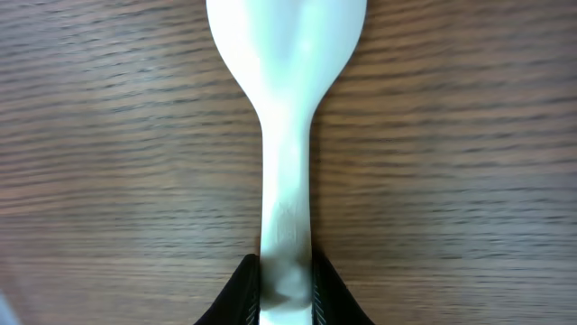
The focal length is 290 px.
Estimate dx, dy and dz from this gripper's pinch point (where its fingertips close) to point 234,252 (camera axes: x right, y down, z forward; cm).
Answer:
(-1.7, -0.4, 0.3)

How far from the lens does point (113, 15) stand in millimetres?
75

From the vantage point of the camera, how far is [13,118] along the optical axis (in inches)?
3.57

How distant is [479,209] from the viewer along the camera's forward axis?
80 millimetres

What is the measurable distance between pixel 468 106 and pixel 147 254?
0.110 metres

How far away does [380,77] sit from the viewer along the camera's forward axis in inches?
2.80

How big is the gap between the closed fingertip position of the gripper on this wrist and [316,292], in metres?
0.022

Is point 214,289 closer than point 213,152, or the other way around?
point 213,152

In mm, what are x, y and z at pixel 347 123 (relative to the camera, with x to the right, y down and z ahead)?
(16, -10, 77)

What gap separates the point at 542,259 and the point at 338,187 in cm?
6.2

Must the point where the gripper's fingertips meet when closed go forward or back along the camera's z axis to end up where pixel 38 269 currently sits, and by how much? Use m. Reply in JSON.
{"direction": "forward", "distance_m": 0.021}

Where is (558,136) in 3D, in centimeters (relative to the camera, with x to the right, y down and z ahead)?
(6.6, -0.6, 7.0)

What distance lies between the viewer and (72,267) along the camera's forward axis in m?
0.112

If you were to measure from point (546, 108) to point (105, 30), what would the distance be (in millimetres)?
112

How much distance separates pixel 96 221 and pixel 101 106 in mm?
42

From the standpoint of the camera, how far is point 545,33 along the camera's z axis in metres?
0.063

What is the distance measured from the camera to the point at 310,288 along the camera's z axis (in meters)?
0.090

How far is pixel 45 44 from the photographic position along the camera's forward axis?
3.16 inches

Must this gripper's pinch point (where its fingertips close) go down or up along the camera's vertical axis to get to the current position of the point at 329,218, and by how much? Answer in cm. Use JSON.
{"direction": "up", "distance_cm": 1.8}

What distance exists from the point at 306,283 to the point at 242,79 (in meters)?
0.063

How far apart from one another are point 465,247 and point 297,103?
0.065m

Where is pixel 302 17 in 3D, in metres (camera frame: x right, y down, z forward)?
(0.004, -0.032, 0.066)

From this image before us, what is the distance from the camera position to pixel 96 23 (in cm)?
7.6

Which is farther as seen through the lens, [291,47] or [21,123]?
[21,123]
